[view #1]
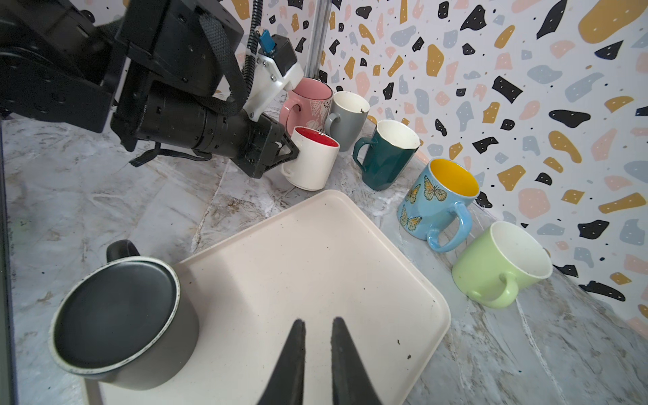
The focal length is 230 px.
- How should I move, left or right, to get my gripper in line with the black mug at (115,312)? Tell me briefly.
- Hmm, left.
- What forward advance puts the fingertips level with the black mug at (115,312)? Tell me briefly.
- Around 2.3 in to go.
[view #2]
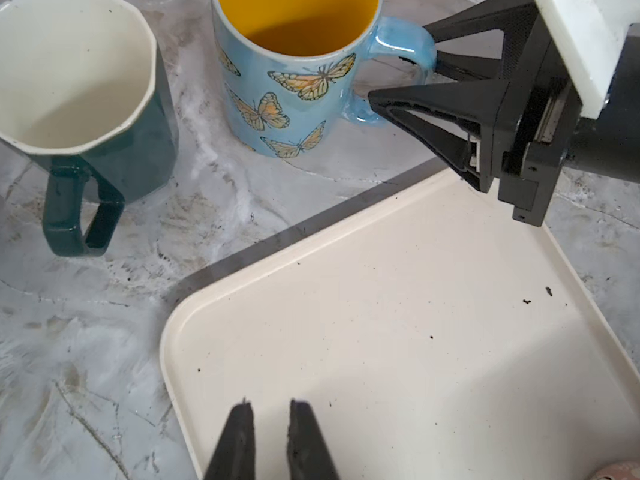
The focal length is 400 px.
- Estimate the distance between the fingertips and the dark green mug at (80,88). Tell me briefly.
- It's 8.4 in.
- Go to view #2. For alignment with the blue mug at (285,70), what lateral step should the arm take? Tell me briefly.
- Should be 0.3 in to the right.
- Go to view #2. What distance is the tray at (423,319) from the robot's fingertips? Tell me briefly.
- 8.0 in, roughly.
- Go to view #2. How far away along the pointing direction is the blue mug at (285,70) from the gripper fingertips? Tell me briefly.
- Estimated 5.5 in.
